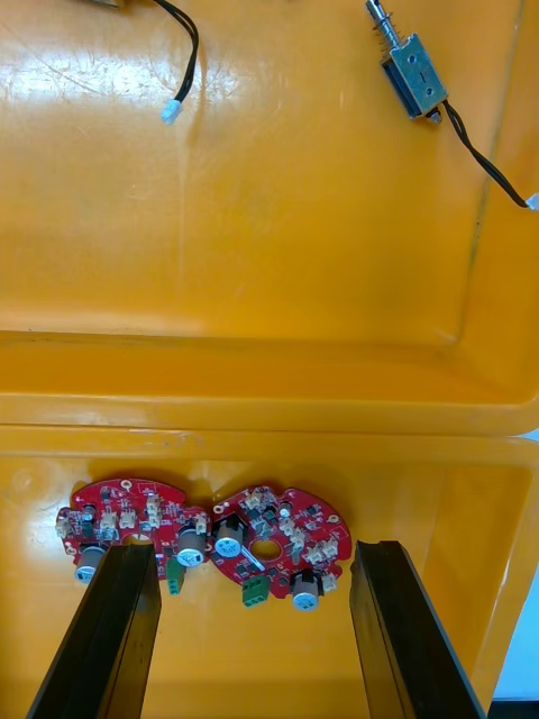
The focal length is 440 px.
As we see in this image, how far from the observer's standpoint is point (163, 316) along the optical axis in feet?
0.77

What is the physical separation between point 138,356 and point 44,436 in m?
0.06

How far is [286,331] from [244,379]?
5.2cm

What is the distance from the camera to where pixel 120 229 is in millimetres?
219

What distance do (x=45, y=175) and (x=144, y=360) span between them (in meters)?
0.10

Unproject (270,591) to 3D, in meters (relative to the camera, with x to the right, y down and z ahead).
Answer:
(0.008, 0.165, 0.298)

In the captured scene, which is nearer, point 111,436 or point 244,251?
point 111,436

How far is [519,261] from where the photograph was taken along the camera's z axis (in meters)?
0.20

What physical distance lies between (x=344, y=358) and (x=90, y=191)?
0.492 ft

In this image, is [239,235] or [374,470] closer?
[239,235]

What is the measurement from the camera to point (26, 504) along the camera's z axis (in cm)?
26.8

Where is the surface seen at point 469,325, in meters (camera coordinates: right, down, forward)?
(0.114, -0.013, 0.238)

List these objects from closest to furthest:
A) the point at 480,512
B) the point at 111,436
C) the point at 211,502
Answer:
the point at 111,436, the point at 480,512, the point at 211,502

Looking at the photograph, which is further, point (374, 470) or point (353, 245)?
point (374, 470)

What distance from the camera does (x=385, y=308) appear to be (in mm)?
238

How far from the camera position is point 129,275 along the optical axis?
22.7cm

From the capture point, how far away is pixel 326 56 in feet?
0.65

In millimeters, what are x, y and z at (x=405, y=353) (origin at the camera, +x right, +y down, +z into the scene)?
(79, 3, 236)

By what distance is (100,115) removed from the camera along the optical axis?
0.20 metres

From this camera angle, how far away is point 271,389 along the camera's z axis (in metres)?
0.19

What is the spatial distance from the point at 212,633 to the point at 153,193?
0.29 metres

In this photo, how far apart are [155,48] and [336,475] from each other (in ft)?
0.80

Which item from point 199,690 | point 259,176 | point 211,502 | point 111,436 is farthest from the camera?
point 199,690
